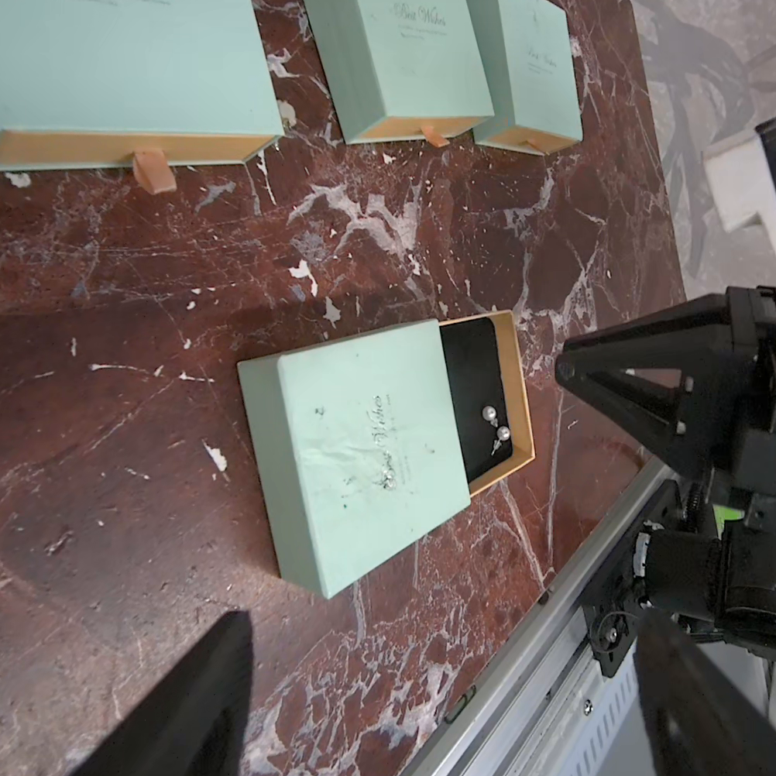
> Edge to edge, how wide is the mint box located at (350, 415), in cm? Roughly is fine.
Probably around 10 centimeters.
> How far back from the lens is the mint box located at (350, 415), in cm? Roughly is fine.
Looks like 22 centimeters.
